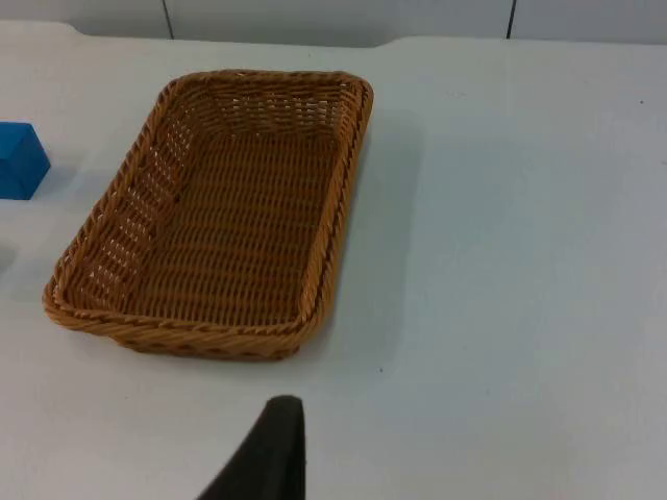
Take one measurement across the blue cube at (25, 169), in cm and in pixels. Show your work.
True size ≈ 6.7 cm
Endpoints: (25, 123), (25, 199)
Size in pixels = 199 − 123 = 76 px
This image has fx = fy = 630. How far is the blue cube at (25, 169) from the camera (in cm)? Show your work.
Depth = focal length × true size / size in pixels = 630 × 6.7 / 76 = 55.5 cm
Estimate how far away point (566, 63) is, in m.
0.69
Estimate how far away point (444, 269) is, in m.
0.51
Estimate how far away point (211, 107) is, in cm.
59.9
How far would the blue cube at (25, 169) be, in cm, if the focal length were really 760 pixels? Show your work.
Depth = focal length × true size / size in pixels = 760 × 6.7 / 76 = 67.0 cm
